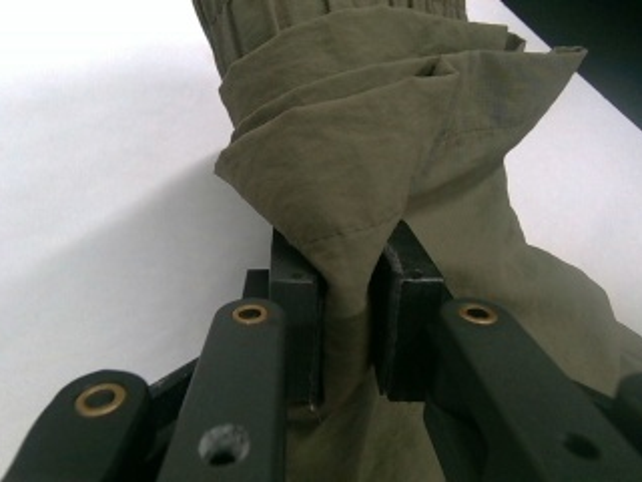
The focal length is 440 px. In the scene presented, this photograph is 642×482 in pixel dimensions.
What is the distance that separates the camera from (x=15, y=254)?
13.0cm

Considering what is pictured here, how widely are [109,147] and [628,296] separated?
29.4 cm

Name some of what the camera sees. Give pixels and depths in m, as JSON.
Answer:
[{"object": "cloth", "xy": [346, 159], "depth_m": 0.084}]

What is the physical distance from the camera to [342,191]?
8.5cm

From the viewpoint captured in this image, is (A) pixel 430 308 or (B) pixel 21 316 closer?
(A) pixel 430 308

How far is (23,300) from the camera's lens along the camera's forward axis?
0.125 meters

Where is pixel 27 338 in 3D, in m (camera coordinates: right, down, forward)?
(-0.086, 0.028, 0.121)

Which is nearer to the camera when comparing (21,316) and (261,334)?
(261,334)

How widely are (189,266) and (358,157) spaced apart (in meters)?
0.093

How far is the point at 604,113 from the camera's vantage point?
39.3 cm

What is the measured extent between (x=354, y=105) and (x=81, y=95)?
137 mm

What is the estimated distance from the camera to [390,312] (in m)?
0.081

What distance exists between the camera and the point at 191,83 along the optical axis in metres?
0.198

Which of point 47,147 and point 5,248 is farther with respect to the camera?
point 47,147

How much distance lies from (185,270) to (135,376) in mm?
95

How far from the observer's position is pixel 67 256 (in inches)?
5.38

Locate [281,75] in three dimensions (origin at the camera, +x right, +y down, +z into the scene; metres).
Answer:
(-0.009, -0.036, 0.094)

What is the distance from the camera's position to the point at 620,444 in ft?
0.167
